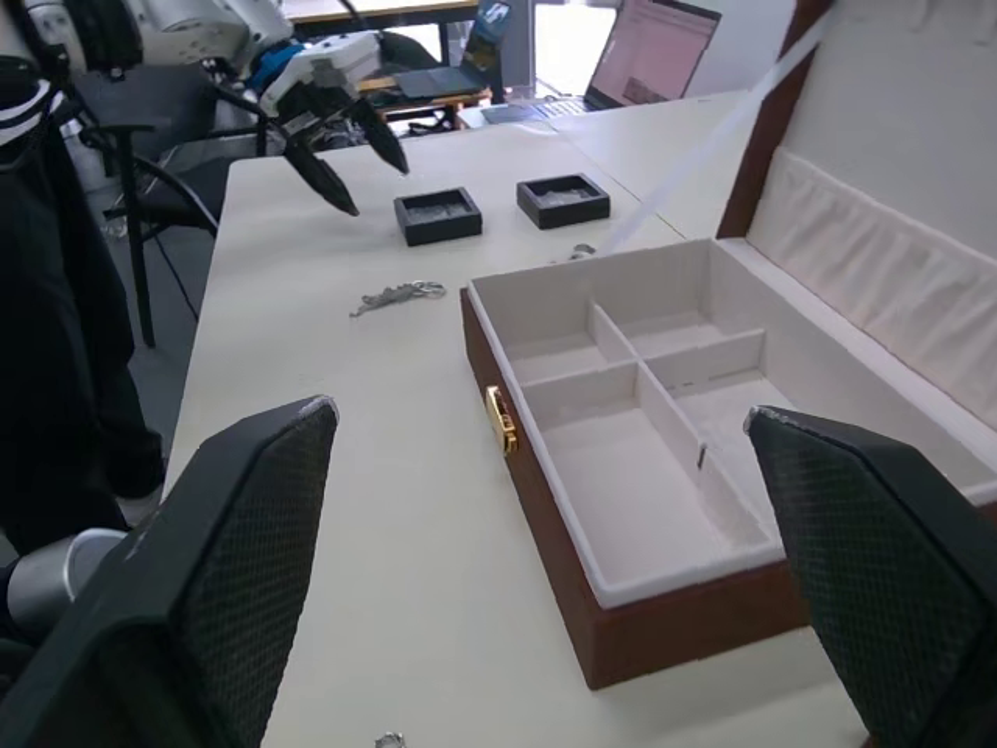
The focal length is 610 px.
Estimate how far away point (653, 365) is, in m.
0.332
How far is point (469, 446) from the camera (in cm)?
32.9
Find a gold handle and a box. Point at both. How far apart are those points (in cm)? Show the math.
Gold handle: pixel (496, 409), depth ~ 28.0 cm
Box: pixel (438, 217), depth ~ 54.4 cm
Offset in the image plane ~ 16.2 cm
Depth offset = 54.4 - 28.0 = 26.4 cm
Straight-line distance = sqrt(offset in the image plane**2 + depth offset**2) = sqrt(16.2**2 + 26.4**2) = 31.0 cm
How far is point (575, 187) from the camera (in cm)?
59.2
